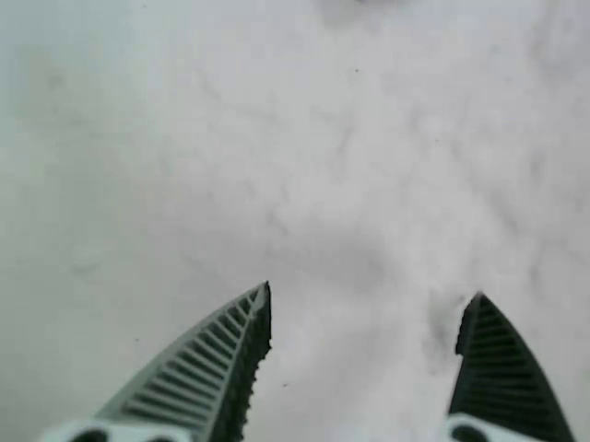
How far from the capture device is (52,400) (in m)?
0.164

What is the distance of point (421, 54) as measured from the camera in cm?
15.1

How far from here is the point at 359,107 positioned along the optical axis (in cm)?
15.3

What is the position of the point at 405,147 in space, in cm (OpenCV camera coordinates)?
(4.0, -2.7, 15.2)

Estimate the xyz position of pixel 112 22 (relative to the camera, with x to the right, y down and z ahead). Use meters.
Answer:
(-0.070, -0.076, 0.161)

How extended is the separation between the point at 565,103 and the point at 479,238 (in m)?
0.056

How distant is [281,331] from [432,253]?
63 mm

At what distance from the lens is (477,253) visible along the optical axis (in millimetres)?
151

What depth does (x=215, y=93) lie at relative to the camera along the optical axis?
158 millimetres

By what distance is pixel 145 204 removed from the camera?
0.160 meters

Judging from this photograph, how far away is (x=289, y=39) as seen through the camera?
155mm

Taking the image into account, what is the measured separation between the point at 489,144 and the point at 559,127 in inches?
0.96

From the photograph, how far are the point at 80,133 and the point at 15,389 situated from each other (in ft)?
0.346

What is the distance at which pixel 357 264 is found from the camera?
0.155 metres

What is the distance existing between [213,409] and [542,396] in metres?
0.069

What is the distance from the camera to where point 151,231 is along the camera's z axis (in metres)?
0.160

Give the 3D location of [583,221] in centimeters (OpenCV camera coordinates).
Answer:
(10.2, 0.0, 14.8)

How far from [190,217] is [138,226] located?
0.068 ft
